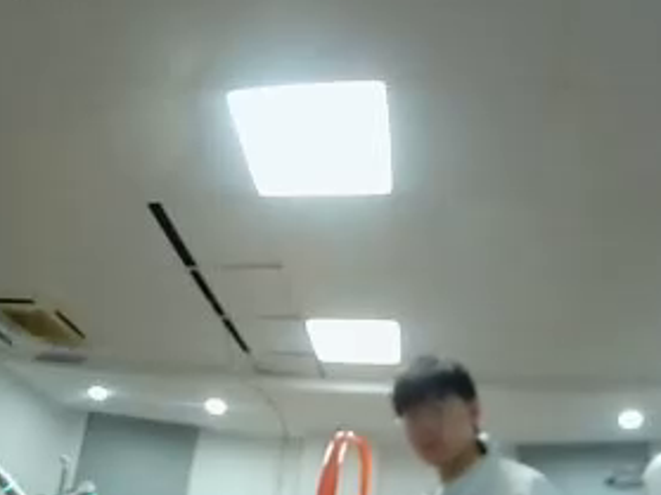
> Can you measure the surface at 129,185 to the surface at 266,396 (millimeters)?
2641mm.
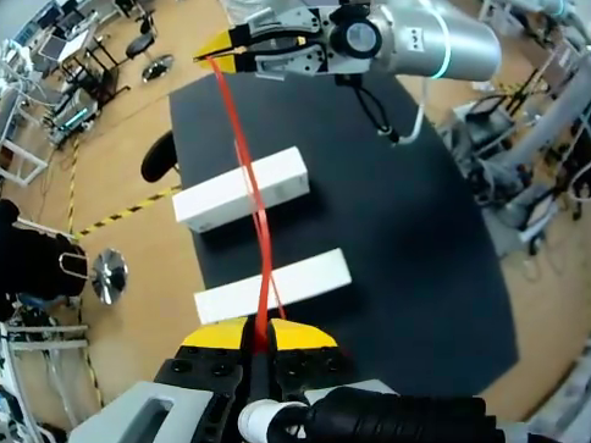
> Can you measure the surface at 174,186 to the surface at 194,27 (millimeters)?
1962mm.
